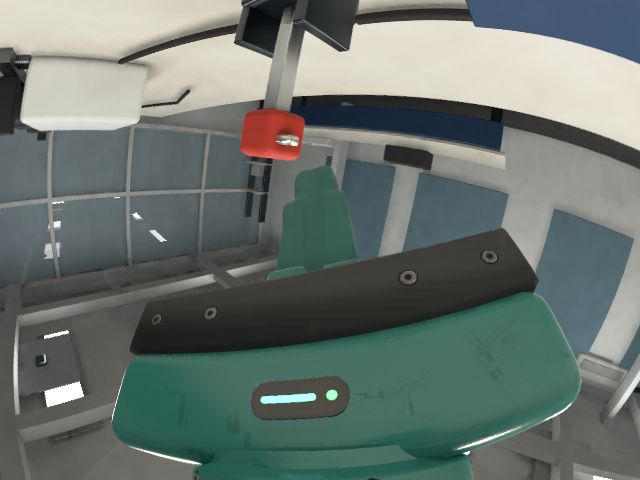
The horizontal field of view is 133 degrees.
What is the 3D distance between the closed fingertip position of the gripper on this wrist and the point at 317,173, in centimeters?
1.3

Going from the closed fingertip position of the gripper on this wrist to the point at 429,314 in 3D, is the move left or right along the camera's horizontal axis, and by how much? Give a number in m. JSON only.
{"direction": "right", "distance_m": 0.023}

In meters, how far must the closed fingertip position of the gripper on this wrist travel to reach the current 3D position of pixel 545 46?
0.500

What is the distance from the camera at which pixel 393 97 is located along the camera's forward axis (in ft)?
10.977

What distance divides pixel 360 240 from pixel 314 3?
4608 mm

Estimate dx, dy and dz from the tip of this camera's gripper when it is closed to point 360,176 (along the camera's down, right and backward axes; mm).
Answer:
(-1048, 689, -4426)

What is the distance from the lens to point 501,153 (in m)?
1.837

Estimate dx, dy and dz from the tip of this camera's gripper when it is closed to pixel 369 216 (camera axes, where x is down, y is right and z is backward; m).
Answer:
(-0.363, 0.831, -4.418)

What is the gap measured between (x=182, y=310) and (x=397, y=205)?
445.8cm

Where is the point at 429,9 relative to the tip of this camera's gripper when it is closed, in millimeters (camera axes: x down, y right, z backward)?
(-318, 167, -142)

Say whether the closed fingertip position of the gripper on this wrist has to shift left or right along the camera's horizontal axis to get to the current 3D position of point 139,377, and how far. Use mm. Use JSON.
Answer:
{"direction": "left", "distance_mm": 46}

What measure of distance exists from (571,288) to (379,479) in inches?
171.97

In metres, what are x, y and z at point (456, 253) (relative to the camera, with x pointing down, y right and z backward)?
(0.003, 0.033, -0.060)

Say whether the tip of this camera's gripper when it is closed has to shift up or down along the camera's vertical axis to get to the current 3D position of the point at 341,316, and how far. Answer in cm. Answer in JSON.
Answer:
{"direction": "down", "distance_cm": 4.7}

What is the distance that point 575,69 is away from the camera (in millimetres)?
280

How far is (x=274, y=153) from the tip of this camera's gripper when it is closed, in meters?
0.125

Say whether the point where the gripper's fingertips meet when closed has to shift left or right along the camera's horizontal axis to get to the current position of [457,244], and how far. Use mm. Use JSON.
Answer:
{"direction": "right", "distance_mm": 35}

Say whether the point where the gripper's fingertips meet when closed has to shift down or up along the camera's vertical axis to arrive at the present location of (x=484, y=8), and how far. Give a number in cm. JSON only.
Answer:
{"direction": "up", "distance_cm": 20.2}

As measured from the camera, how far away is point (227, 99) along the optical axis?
1.357 m

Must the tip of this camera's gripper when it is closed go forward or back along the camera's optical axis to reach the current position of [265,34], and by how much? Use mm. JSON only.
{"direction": "forward", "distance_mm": 109}
